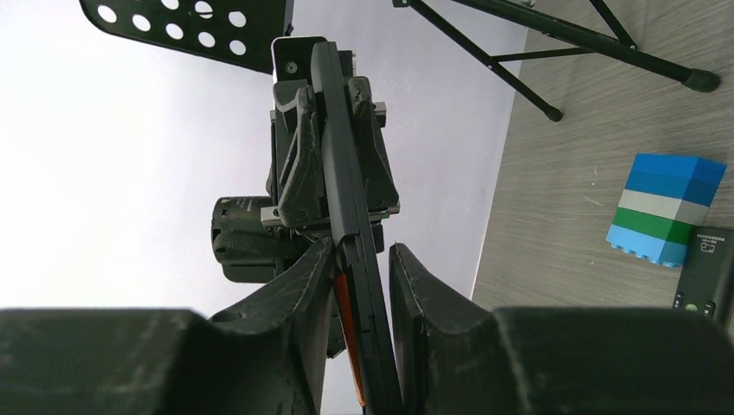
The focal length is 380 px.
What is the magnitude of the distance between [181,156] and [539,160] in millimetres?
626

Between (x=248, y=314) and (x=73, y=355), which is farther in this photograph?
(x=248, y=314)

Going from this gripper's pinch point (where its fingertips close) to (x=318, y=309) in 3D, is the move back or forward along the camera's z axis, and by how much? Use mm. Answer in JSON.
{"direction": "back", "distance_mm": 41}

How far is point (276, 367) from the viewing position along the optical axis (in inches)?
2.40

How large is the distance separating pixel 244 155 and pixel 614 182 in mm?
594

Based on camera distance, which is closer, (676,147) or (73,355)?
(73,355)

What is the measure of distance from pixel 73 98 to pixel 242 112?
0.288m

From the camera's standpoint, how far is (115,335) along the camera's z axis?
1.28 inches

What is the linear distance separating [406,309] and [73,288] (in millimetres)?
798

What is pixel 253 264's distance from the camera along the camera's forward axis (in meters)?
0.297

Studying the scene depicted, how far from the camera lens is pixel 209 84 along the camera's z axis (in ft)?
2.252

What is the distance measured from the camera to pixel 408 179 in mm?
759

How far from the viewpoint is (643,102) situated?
428mm

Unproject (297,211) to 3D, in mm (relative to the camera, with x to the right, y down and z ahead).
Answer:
(-37, 1, 191)

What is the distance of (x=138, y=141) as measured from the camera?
67.2 centimetres

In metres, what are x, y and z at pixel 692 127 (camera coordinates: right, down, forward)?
(0.319, -0.080, 0.365)

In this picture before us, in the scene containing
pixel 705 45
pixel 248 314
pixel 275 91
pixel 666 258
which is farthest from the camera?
pixel 705 45

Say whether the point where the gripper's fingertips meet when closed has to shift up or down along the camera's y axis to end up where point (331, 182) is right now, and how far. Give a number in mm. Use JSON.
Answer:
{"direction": "up", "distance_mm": 26}

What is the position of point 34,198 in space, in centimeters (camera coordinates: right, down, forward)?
(-58.7, -1.8, 64.9)

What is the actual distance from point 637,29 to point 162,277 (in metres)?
0.831

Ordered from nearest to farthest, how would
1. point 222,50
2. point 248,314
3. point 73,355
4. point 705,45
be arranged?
1. point 73,355
2. point 248,314
3. point 705,45
4. point 222,50

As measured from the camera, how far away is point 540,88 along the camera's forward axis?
2.100 ft

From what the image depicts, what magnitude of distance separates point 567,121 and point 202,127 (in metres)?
0.619

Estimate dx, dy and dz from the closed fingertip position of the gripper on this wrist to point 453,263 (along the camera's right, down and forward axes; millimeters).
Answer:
(179, 97, 635)

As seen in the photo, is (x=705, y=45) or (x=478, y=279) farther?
(x=478, y=279)

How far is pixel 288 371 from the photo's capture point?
7.1 centimetres

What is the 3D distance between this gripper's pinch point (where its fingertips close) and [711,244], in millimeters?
337
